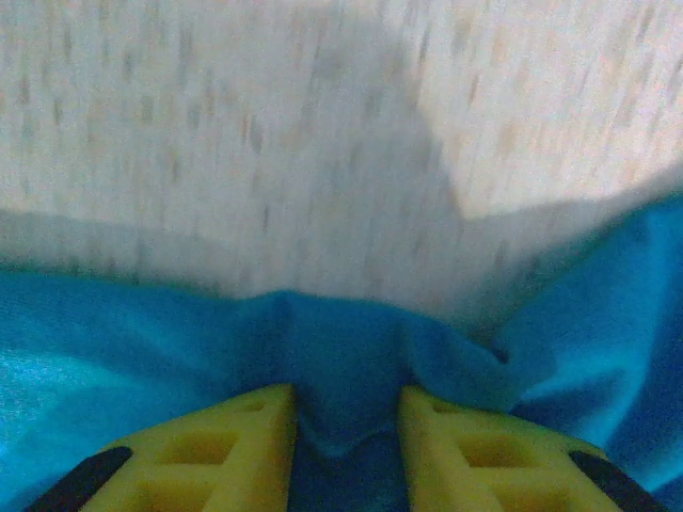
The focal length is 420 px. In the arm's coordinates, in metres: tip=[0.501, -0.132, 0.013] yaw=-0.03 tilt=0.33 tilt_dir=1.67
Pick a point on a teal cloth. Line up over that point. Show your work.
Teal cloth: pixel (342, 373)
Where the gripper would land: (347, 407)
Error right in the image ≈ -0.001 m
Error up in the image ≈ 0.009 m
Image right, in the arm's axes = (cos(yaw), sin(yaw)) = (cos(-0.03), sin(-0.03)) = (1.000, -0.030)
Image up, in the arm's axes = (-sin(yaw), cos(yaw)) = (0.030, 1.000)
Move = error right * image right + error up * image up = -0.001 * (1.000, -0.030) + 0.009 * (0.030, 1.000) = (-0.001, 0.009) m
Goal = tip + move = (0.501, -0.132) + (-0.001, 0.009) = (0.500, -0.123) m
Length of the move = sqrt((-0.001)^2 + 0.009^2) = 0.009 m
Already lined up (within 0.02 m)? 0.009 < 0.02, so yes
